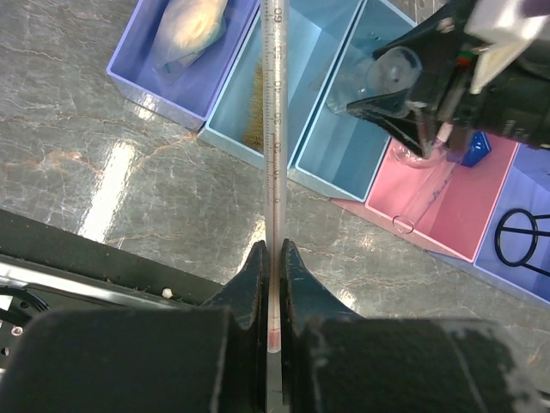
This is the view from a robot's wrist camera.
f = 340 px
> depth check: the spot at pixel (208,160) beyond the spot at pixel (521,140)? Write 1 for yes and 0 for no.
1
> Which is nearest the camera out of the spot at pixel (49,168) and the spot at pixel (16,369)?
the spot at pixel (16,369)
> Which one is farther, camera-wise: the spot at pixel (528,344) or the spot at pixel (182,132)?
the spot at pixel (528,344)
> Give me the range from the camera to the spot at pixel (184,106).
308 mm
> How long would a straight line from the spot at pixel (521,140) to the spot at pixel (16,369) be?
244 mm
> So how far is the spot at pixel (49,168) from the spot at pixel (528,344)?
658 mm
> how far the spot at pixel (208,160) from the spot at pixel (184,106)
54 mm
